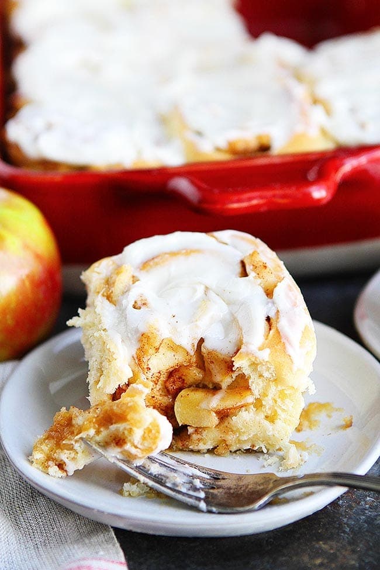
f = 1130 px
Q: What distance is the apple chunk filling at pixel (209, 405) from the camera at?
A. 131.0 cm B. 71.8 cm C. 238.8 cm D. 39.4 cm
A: D.
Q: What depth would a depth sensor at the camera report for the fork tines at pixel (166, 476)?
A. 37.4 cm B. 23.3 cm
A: A.
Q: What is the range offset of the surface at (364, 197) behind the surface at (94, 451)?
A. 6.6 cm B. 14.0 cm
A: B.
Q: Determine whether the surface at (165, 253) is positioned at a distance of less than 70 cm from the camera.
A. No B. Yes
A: B.
